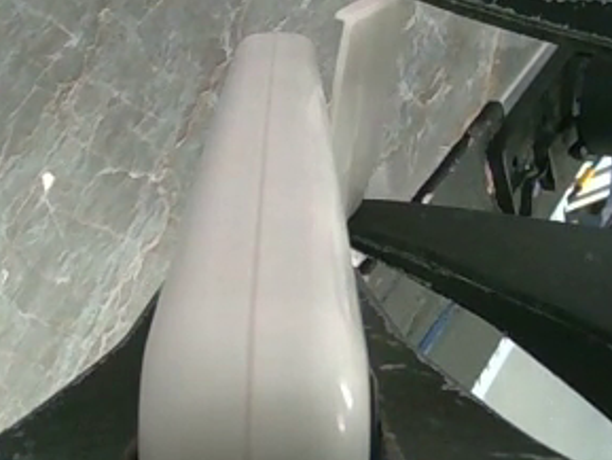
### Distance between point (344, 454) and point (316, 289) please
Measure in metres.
I get 0.015 metres.

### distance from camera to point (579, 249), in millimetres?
192 millimetres.

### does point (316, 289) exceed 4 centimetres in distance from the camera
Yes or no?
yes

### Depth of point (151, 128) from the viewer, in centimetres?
The camera is 28.7 centimetres from point (151, 128).

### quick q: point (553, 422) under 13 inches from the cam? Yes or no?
no

